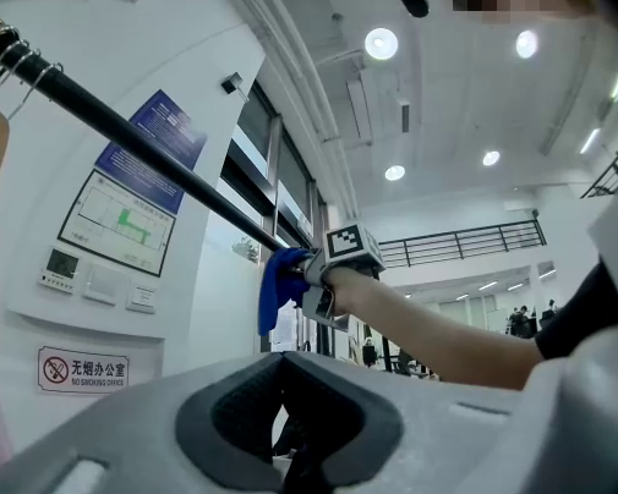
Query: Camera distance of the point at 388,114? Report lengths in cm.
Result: 324.3 centimeters
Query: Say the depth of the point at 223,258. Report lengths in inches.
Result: 46.1 inches
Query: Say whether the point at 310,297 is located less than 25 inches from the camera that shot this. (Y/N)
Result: Y
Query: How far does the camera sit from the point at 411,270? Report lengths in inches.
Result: 170.0 inches
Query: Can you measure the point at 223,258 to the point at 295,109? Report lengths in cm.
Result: 267.3 centimeters
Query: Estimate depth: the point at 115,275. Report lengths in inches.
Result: 12.3 inches
